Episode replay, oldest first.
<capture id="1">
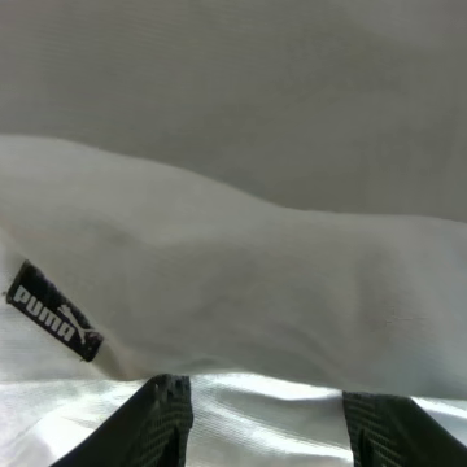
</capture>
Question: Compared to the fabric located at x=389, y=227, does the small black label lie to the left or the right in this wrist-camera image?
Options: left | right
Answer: left

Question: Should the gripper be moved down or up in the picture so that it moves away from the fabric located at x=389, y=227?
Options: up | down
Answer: down

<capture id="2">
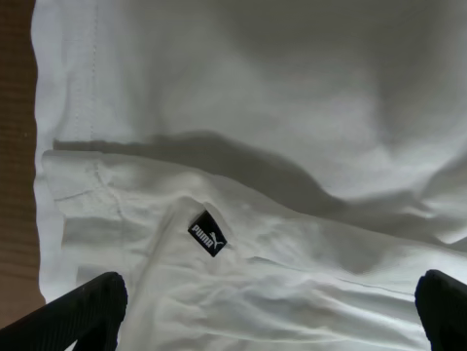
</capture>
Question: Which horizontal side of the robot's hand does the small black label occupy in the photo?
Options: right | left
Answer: left

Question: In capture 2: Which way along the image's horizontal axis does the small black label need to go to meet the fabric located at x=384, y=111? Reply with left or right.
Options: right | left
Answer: right

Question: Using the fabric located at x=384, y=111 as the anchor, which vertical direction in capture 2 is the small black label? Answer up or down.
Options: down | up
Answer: down

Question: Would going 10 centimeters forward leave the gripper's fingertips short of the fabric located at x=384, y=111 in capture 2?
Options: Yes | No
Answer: No

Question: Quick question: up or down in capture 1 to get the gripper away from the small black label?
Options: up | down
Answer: down

